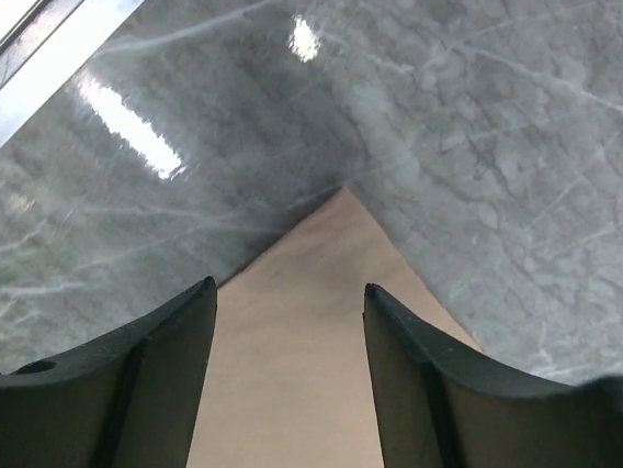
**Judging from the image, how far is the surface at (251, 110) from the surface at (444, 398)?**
13.4 cm.

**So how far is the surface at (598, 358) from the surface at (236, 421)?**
21.7 cm.

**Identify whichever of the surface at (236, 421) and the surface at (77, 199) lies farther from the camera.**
The surface at (236, 421).

